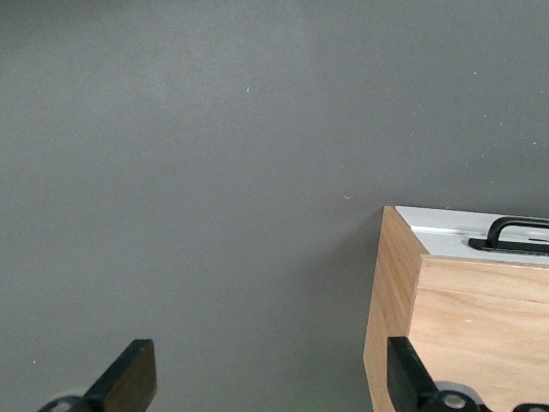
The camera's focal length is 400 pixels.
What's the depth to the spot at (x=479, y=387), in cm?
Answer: roughly 38.9 cm
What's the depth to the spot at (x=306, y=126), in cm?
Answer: roughly 55.7 cm
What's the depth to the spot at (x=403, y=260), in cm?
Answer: roughly 43.5 cm
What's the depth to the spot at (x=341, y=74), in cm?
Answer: roughly 53.6 cm
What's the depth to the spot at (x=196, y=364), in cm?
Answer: roughly 66.5 cm
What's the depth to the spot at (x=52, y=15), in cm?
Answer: roughly 55.1 cm
